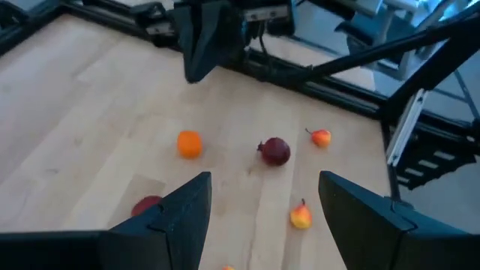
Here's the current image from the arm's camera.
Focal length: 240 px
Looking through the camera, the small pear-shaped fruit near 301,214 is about 34.9 centimetres away.
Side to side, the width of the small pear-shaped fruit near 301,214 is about 2.9 centimetres.
